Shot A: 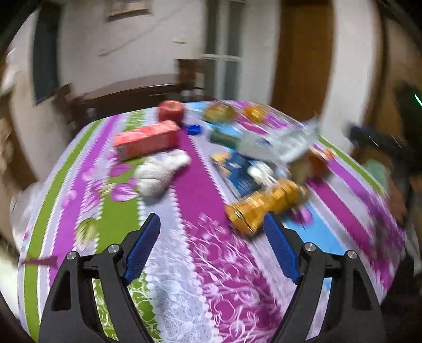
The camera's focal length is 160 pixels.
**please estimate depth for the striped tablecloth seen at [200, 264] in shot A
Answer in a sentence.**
The depth of the striped tablecloth seen at [200, 264] in shot A is 15.0 cm.

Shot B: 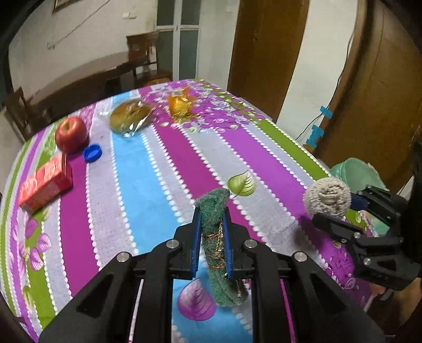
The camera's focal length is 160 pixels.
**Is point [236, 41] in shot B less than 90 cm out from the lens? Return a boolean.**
false

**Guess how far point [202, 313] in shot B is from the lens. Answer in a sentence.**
The camera is separated from point [202, 313] in shot B by 12.0 cm.

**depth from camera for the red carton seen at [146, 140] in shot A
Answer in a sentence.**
The red carton seen at [146, 140] in shot A sits 28.7 cm from the camera.

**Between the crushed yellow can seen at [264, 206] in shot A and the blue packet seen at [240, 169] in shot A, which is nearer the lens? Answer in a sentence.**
Of the crushed yellow can seen at [264, 206] in shot A and the blue packet seen at [240, 169] in shot A, the one nearer the lens is the crushed yellow can.

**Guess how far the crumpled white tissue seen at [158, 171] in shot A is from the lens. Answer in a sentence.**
The crumpled white tissue seen at [158, 171] in shot A lies at roughly 21.1 cm from the camera.

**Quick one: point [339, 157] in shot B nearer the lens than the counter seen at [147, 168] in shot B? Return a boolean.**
false

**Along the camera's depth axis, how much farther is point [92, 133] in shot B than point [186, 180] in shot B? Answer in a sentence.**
Point [92, 133] in shot B is farther from the camera than point [186, 180] in shot B by 6.2 cm.

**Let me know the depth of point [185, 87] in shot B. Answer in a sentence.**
Point [185, 87] in shot B has a depth from the camera of 47.4 cm.

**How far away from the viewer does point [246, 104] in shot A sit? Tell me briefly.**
The depth of point [246, 104] in shot A is 66.0 cm.

